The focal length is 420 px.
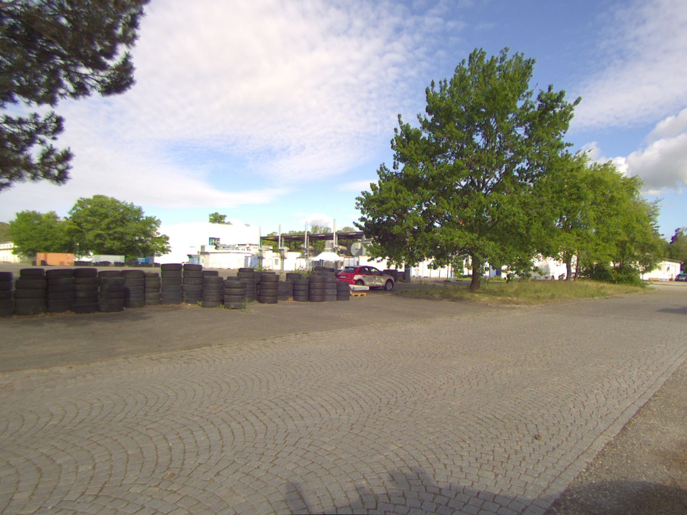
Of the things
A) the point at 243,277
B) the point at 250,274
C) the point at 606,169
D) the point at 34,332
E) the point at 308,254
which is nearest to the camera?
the point at 34,332

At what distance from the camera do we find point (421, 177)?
79.7 ft

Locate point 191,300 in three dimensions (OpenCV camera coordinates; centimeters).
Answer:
(-496, 134, 1362)

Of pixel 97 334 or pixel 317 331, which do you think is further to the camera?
pixel 317 331

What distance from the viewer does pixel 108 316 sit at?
9682mm

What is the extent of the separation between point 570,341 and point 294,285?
36.3 feet

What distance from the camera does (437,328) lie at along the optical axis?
32.4 ft

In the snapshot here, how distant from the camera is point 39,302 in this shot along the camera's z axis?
35.7ft

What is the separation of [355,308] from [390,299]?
3.83 m

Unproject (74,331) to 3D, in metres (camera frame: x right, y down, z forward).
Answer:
(-5.08, 1.34, 7.85)

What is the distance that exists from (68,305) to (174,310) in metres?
2.95

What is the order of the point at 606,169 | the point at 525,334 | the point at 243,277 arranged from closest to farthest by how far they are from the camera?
1. the point at 525,334
2. the point at 243,277
3. the point at 606,169

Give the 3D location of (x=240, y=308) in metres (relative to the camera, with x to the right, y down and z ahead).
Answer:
(-2.92, 1.39, 11.82)

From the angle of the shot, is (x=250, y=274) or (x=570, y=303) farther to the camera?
(x=570, y=303)

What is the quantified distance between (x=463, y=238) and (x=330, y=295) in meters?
5.98

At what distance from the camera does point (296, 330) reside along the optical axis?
29.5ft

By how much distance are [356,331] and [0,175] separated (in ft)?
23.2

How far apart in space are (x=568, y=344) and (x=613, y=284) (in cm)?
2913

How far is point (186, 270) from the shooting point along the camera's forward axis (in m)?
14.0

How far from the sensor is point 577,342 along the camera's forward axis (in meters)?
8.36

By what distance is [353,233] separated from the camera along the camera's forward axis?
3152 inches

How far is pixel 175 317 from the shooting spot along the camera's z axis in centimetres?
989

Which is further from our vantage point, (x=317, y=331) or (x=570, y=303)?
(x=570, y=303)
